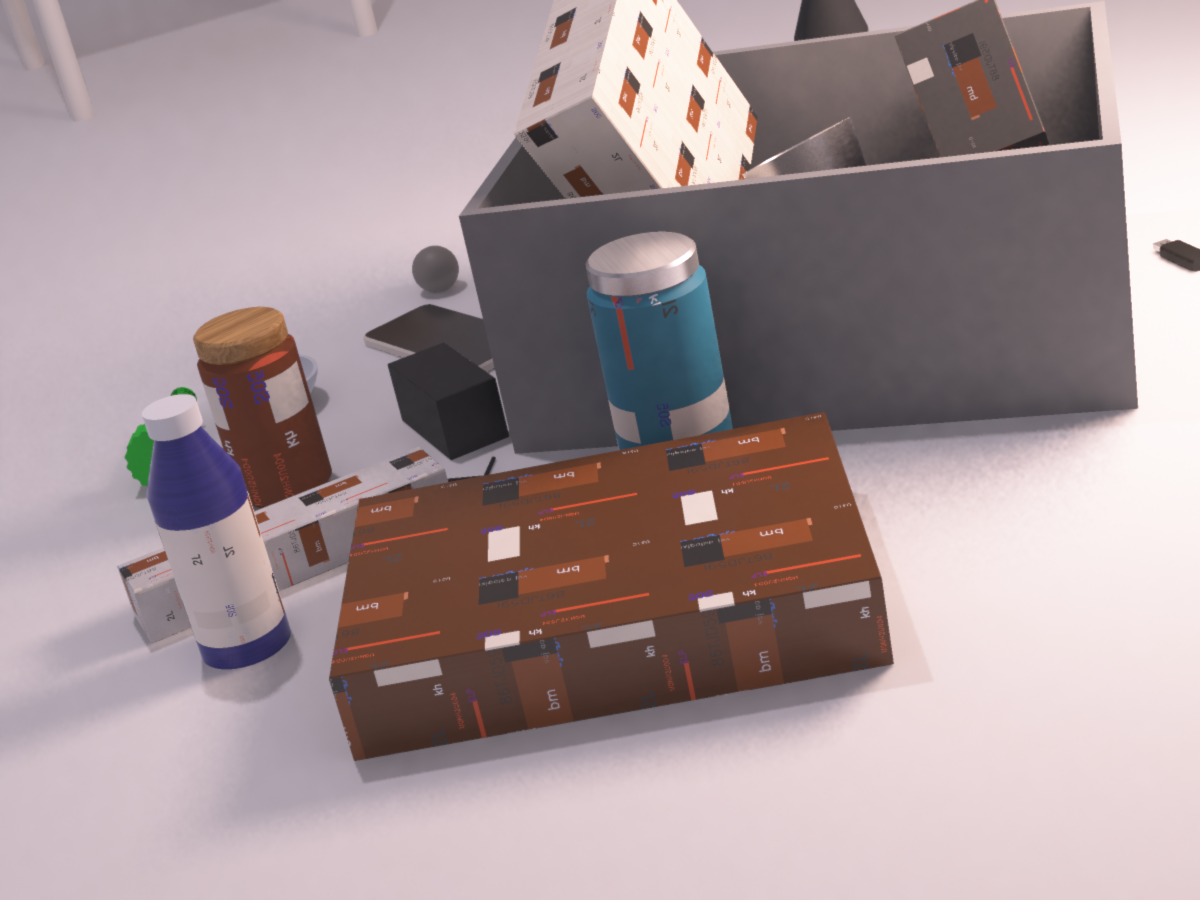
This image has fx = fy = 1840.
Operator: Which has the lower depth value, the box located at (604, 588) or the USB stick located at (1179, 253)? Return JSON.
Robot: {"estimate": "box"}
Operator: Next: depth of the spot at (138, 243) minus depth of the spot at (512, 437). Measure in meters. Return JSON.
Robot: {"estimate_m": 0.57}
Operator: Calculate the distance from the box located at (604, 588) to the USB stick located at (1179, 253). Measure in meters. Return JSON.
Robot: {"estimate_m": 0.57}
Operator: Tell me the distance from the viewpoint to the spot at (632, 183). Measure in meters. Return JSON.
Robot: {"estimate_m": 1.18}
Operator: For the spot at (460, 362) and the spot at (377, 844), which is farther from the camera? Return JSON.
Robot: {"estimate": "spot at (460, 362)"}
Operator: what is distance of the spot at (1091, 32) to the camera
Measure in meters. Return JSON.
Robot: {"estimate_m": 1.30}
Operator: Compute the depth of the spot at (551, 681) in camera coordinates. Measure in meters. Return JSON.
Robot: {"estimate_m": 0.93}
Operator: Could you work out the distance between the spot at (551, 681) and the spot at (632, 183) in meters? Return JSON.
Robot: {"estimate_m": 0.38}
